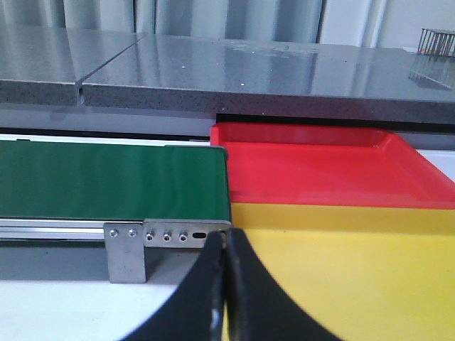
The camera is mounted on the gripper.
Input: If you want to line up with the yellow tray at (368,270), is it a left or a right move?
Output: right
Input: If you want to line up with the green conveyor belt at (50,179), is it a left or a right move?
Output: left
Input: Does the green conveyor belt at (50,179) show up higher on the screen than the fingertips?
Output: yes
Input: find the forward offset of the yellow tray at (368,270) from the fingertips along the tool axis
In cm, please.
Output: roughly 20.0 cm
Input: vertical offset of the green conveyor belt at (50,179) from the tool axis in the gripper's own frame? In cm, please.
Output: down: 6.9 cm
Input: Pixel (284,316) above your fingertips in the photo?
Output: no
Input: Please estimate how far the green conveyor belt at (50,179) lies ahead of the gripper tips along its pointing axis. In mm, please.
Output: roughly 225 mm
